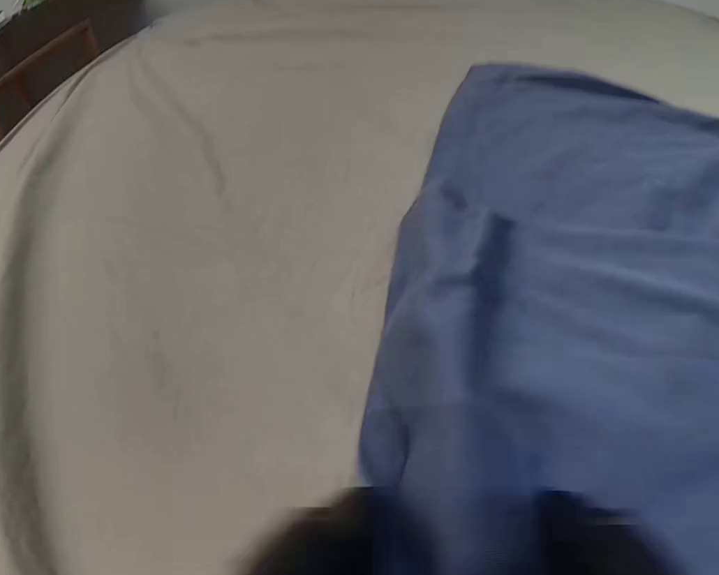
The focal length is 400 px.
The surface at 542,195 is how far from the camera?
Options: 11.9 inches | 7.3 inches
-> 7.3 inches
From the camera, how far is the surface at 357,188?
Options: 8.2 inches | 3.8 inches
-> 8.2 inches
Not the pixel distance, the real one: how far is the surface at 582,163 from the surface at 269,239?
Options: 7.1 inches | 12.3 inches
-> 7.1 inches
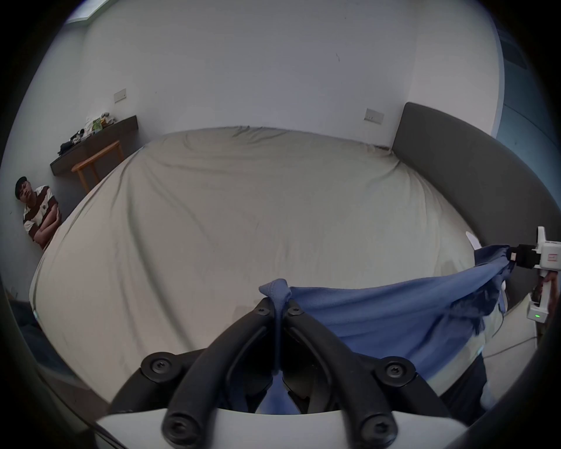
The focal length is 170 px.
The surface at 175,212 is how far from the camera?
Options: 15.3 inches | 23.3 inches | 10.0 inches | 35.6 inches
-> 15.3 inches
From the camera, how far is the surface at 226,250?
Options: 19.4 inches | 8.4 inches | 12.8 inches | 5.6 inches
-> 12.8 inches
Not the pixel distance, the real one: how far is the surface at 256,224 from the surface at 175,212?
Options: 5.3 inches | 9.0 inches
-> 9.0 inches
